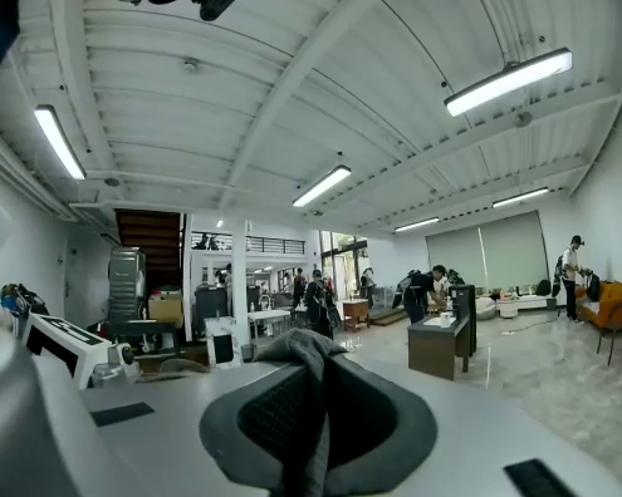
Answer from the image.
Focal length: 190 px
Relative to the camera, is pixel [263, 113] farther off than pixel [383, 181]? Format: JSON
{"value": false}
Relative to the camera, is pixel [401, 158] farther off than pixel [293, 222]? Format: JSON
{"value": false}
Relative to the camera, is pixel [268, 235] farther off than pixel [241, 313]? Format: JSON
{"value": true}
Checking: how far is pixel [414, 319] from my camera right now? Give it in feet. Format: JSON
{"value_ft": 9}
